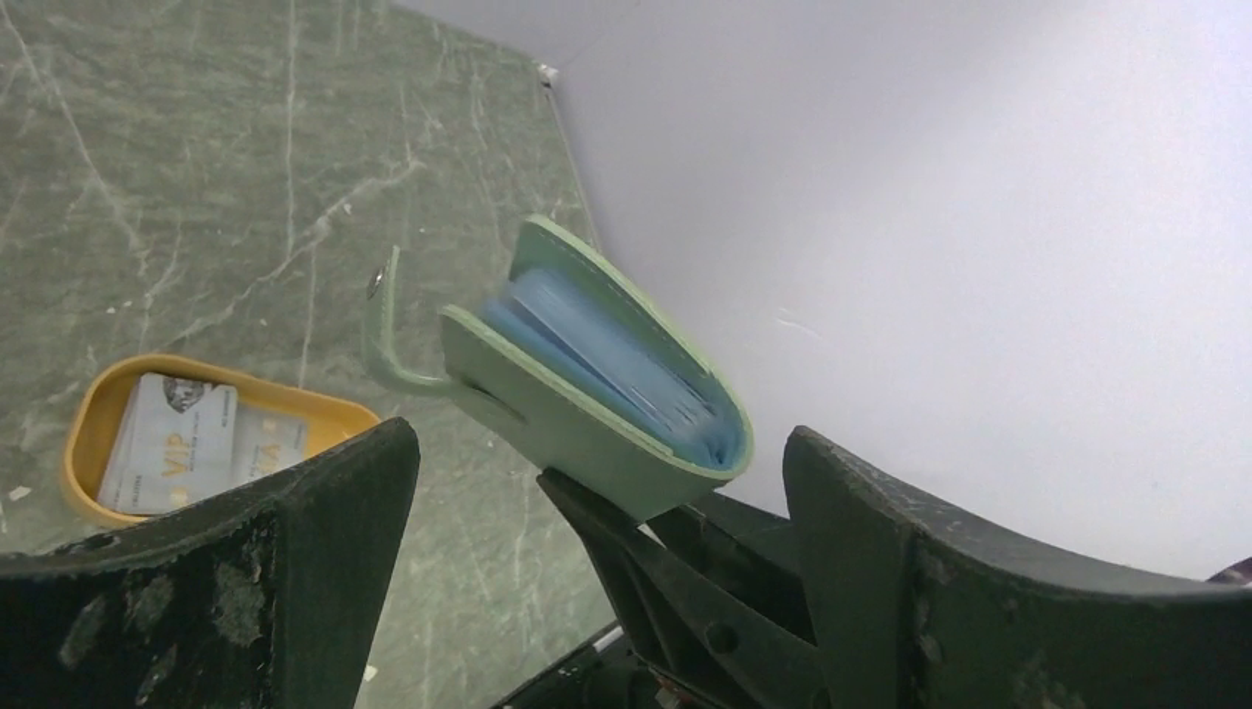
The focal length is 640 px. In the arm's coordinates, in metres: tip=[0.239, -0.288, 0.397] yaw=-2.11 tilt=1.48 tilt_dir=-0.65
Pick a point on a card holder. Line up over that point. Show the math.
Card holder: at (580, 377)
Spot straight below the gripper: (598, 433)
Error right in the picture ≈ -0.012 m
Error up in the picture ≈ 0.008 m
Picture right, in the arm's axes = (cos(yaw), sin(yaw)) = (cos(-2.11), sin(-2.11)) = (-0.513, -0.858)
Picture up, in the arm's axes = (-sin(yaw), cos(yaw)) = (0.858, -0.513)
Move = error right × picture right + error up × picture up = -0.012 × (-0.513, -0.858) + 0.008 × (0.858, -0.513) = (0.013, 0.006) m
Target = tip + move = (0.239, -0.288) + (0.013, 0.006) = (0.252, -0.282) m
Distance to move = √(0.013² + 0.006²) = 0.014 m
Lined up already (within 0.02 m)? 0.014 < 0.02, so yes
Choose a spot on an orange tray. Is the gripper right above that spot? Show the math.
Orange tray: at (337, 417)
Spot straight below the gripper: (598, 433)
Error right in the picture ≈ 0.086 m, ignoring height (the point only appears left of the landing spot because of the viewpoint)
Error up in the picture ≈ 0.150 m
Picture right, in the arm's axes = (cos(yaw), sin(yaw)) = (cos(-2.11), sin(-2.11)) = (-0.513, -0.858)
Picture up, in the arm's axes = (-sin(yaw), cos(yaw)) = (0.858, -0.513)
Move = error right × picture right + error up × picture up = 0.086 × (-0.513, -0.858) + 0.150 × (0.858, -0.513) = (0.085, -0.151) m
Target = tip + move = (0.239, -0.288) + (0.085, -0.151) = (0.324, -0.439) m
Distance to move = √(0.085² + (-0.151)²) = 0.173 m
Lined up (within 0.02 m)? 0.173 ≥ 0.02, so no
